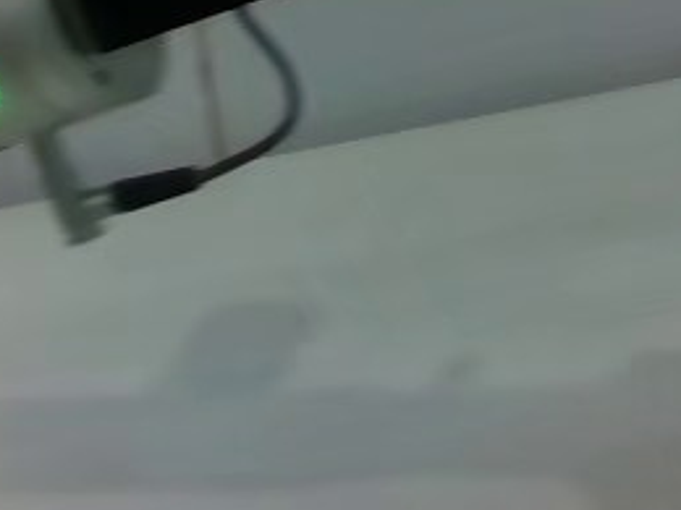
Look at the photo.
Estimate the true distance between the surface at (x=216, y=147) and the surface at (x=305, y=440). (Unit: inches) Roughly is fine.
12
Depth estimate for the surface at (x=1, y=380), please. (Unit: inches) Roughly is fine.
22
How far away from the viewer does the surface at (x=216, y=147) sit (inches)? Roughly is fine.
30
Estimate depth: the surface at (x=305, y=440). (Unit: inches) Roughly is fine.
20
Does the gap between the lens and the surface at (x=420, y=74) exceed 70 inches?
no
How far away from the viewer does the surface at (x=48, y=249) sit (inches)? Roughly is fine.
27
